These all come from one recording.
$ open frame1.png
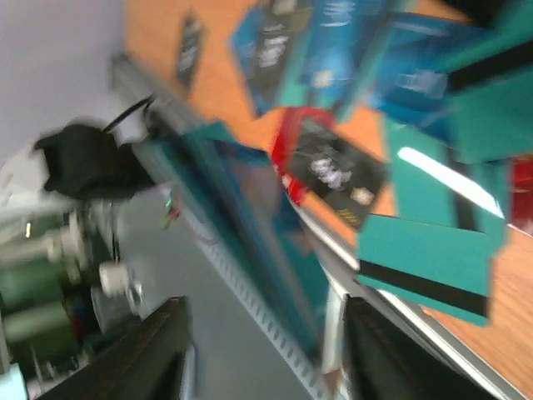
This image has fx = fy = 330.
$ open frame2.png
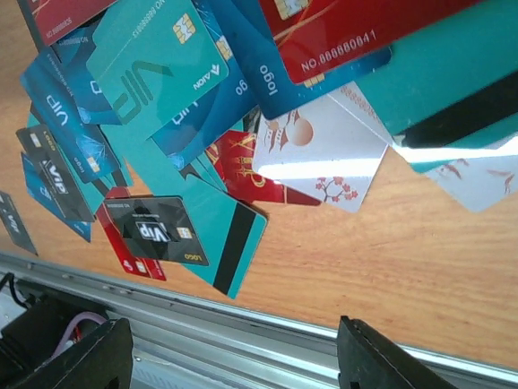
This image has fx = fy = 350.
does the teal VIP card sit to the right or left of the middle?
Left.
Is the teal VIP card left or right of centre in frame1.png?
Right.
